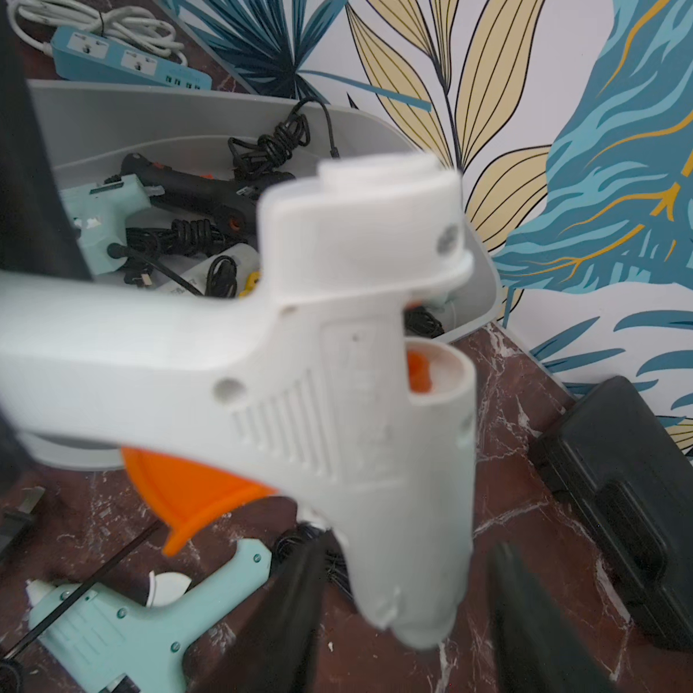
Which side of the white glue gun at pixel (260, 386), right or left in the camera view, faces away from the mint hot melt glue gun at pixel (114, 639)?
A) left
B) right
B
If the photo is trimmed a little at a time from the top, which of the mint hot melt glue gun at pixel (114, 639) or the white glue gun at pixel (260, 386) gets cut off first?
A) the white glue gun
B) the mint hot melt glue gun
A
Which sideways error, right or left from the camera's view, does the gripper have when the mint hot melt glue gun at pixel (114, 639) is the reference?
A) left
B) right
B
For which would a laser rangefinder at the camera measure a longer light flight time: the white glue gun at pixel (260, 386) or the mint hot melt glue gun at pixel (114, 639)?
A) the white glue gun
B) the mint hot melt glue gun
B
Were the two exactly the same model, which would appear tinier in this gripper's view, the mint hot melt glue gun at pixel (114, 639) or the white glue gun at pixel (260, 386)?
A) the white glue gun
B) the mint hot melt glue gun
B
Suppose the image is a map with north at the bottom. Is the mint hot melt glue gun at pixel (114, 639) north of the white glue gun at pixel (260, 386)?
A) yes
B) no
A
